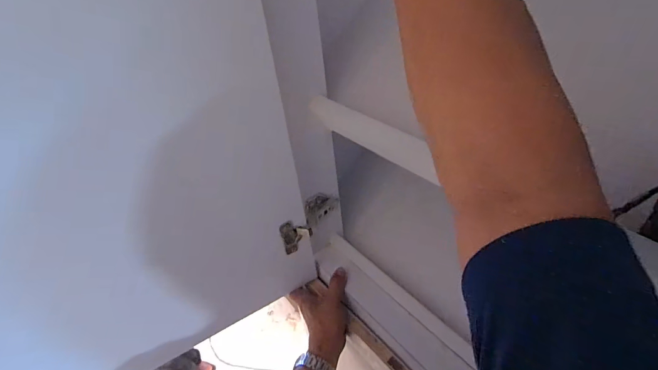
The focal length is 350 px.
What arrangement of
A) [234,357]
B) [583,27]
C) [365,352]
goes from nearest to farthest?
[583,27]
[365,352]
[234,357]

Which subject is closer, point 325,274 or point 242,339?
point 325,274

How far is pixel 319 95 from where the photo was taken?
486mm

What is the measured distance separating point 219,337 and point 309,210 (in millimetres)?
2437

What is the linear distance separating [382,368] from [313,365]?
0.100 m

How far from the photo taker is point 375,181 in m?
0.659

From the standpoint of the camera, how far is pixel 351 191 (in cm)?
70.4

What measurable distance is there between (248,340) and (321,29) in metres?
2.613

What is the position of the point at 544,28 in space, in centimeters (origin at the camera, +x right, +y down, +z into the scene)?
(28.2, -20.5, 45.2)

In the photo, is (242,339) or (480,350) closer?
(480,350)

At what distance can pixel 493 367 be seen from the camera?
0.192 meters

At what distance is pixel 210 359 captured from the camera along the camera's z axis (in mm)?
2489

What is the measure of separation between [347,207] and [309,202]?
0.532 feet

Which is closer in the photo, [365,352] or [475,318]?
[475,318]

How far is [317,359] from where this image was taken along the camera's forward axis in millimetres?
490

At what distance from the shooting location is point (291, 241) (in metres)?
0.531

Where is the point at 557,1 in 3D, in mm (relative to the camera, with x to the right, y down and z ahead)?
(288, -231, 434)

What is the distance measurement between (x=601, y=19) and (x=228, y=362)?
2.744m

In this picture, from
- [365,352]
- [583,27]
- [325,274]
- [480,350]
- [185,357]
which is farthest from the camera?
[185,357]

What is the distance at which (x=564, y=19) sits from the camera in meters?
0.429

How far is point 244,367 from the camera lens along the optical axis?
2.488 meters

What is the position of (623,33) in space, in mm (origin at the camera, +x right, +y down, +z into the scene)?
(322, -165, 374)

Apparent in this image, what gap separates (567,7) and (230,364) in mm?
2725
